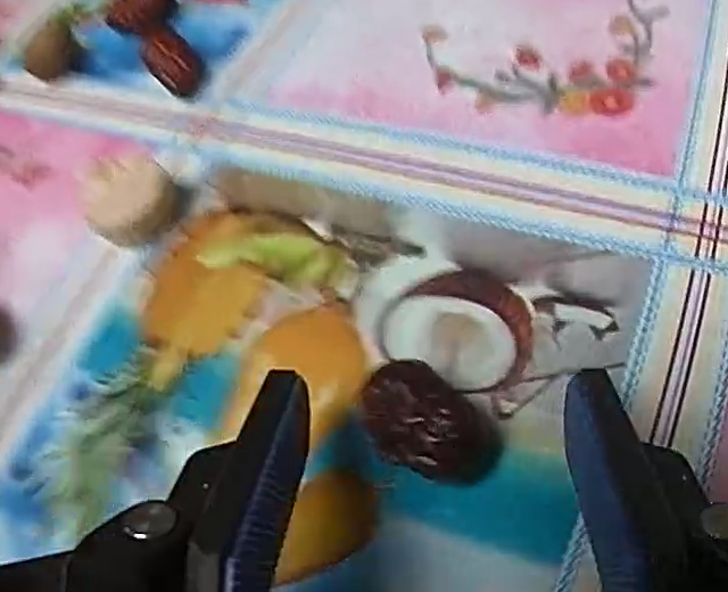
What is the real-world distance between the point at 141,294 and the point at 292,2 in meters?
0.119

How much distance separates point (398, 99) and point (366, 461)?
0.102 m

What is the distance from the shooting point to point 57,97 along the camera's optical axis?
0.233 m

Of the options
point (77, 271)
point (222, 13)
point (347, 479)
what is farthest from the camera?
point (222, 13)

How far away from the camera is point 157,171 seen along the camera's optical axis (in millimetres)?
176

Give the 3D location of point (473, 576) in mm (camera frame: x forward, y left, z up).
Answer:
(118, -19, -51)

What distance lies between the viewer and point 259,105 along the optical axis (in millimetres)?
200

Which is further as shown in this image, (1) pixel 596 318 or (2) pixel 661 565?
(1) pixel 596 318

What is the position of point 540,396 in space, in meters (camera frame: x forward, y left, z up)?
(0.134, -0.034, -0.020)

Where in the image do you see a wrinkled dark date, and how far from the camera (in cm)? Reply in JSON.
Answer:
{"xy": [427, 421], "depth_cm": 12.8}

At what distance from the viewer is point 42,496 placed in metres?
0.146

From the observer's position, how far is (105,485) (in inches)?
5.71

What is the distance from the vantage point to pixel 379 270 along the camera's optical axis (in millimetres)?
160

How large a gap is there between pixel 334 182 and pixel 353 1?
0.081 m

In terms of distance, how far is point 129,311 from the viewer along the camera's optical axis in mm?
170

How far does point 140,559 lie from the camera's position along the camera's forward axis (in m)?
0.075

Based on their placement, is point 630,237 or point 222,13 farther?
point 222,13

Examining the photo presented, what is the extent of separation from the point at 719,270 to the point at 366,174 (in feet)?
0.292
